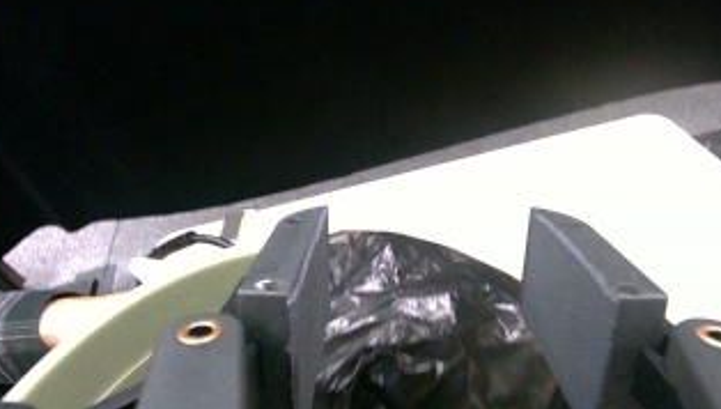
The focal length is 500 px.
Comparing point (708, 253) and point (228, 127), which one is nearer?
point (708, 253)

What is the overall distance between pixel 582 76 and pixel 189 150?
991 mm

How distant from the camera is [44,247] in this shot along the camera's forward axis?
4.794ft

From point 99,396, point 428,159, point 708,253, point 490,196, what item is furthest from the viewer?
point 428,159

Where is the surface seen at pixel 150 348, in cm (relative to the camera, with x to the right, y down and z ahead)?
(-9.4, 6.4, 22.4)

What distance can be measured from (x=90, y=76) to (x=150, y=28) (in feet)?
0.574

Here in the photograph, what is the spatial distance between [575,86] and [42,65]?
4.010 ft

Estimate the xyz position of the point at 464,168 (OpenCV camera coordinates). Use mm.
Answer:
(116, -39, 551)

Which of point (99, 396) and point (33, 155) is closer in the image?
point (99, 396)

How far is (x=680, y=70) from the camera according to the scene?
1.288 m

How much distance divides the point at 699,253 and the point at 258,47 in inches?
35.97

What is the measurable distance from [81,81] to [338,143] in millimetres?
576

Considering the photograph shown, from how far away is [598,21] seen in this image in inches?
45.42

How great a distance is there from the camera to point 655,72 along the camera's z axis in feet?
4.192

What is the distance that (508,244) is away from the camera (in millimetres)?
460

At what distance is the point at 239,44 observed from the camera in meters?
1.066

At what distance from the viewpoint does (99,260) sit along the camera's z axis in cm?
137.5

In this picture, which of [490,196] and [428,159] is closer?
[490,196]

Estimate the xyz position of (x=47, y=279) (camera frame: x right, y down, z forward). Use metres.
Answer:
(-0.845, 0.202, 1.363)

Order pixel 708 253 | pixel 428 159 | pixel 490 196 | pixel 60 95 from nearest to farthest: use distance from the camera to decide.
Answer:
pixel 708 253, pixel 490 196, pixel 60 95, pixel 428 159

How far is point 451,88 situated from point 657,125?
69.4cm

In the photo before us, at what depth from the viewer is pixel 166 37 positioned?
1.036m

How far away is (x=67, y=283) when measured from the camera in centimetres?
133.8
